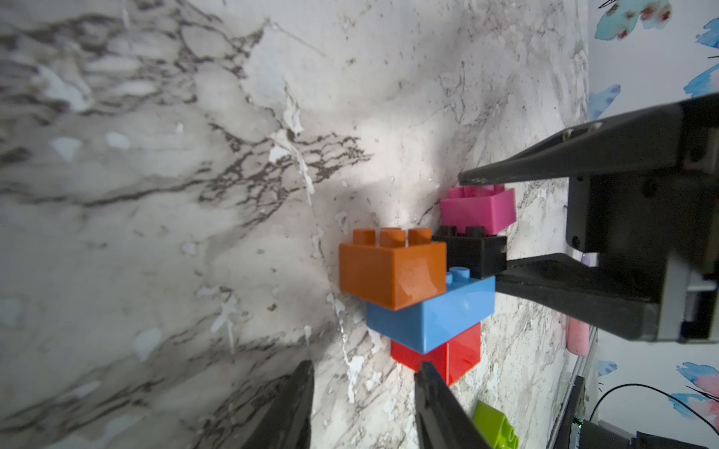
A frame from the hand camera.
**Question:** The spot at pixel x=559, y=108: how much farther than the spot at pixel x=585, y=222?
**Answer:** 0.187 meters

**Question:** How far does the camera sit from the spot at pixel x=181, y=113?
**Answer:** 0.071 meters

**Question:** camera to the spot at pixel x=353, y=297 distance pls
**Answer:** 0.113 meters

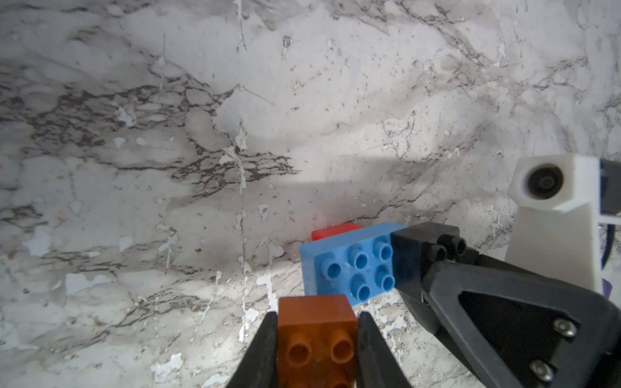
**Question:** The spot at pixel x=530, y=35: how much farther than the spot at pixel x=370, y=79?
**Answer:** 0.068 meters

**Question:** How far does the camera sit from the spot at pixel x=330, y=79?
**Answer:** 0.149 meters

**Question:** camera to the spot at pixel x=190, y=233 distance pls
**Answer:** 0.123 meters

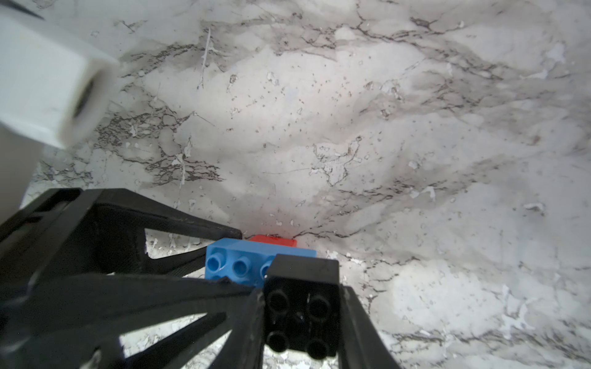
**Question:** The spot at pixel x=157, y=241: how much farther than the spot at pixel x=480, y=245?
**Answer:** 0.034 meters

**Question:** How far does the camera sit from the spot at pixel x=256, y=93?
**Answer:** 0.160 meters

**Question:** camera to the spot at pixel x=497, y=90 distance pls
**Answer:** 0.136 meters

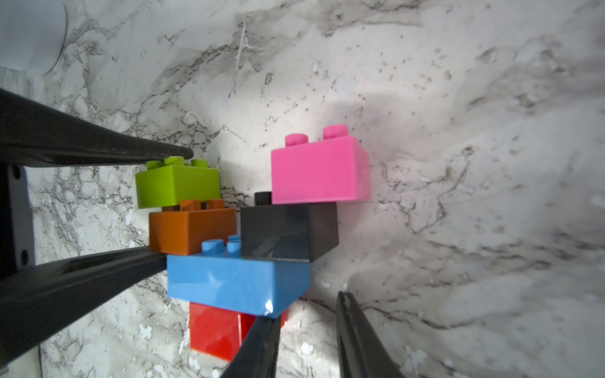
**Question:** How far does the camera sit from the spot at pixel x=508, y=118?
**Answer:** 0.079 meters

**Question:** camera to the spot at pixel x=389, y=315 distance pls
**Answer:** 0.091 meters

